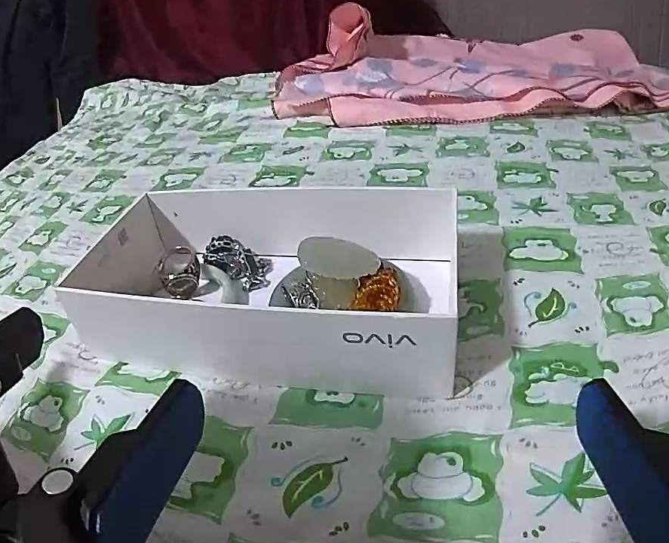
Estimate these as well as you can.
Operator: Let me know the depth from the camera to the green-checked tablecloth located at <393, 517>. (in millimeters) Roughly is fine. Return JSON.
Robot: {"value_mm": 139}
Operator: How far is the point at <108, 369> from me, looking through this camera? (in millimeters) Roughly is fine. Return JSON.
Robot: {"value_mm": 211}
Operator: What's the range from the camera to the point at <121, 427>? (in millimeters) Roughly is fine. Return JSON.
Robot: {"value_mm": 181}
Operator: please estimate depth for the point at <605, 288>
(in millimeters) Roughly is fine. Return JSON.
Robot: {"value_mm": 209}
